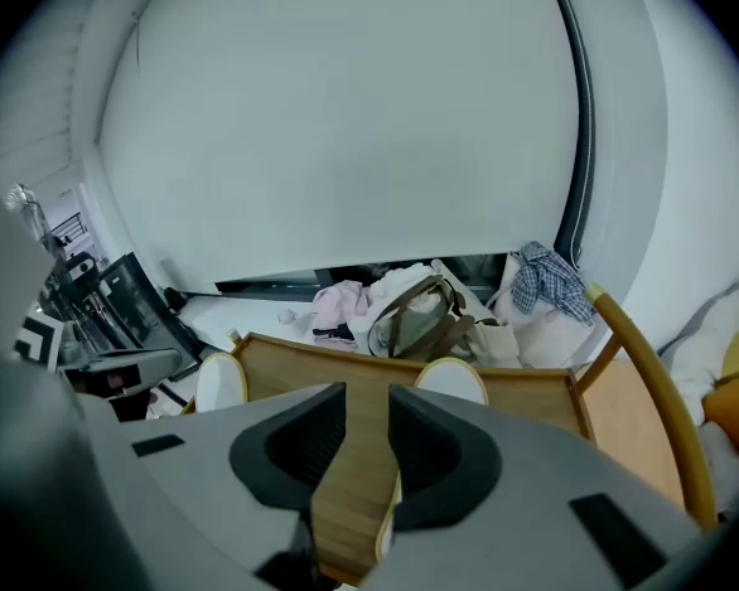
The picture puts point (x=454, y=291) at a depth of 47.6 cm.
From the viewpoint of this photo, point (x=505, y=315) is 54.4 cm away.
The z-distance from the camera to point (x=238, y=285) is 121.9 cm.
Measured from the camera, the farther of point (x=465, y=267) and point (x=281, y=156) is point (x=465, y=267).
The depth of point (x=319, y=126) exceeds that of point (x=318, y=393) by 31.9 cm.
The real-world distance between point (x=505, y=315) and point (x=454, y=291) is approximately 24.2 cm.
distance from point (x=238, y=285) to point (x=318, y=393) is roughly 145.7 cm
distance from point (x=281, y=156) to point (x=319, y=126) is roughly 15.3 cm
